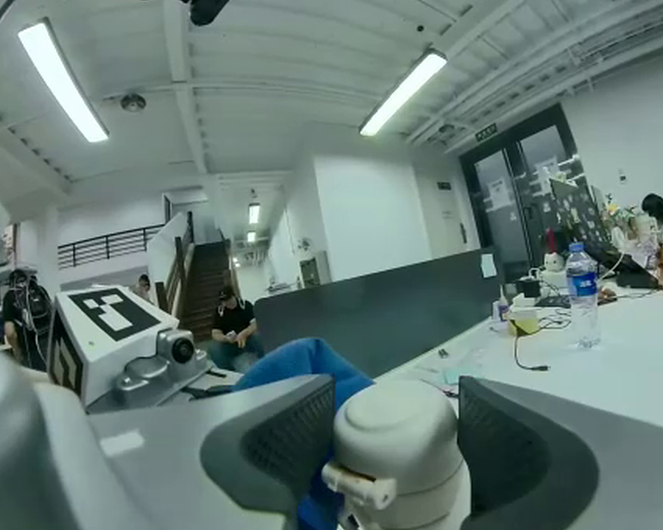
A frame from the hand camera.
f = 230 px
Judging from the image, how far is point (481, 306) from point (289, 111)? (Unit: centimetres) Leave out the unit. 272.7
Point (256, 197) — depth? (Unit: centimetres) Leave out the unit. 473.0
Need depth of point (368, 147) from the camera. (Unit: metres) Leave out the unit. 2.831
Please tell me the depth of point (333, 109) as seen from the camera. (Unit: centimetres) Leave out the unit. 246.5
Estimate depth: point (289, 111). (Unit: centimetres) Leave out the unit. 242.0
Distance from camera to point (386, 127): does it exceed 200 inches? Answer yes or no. no
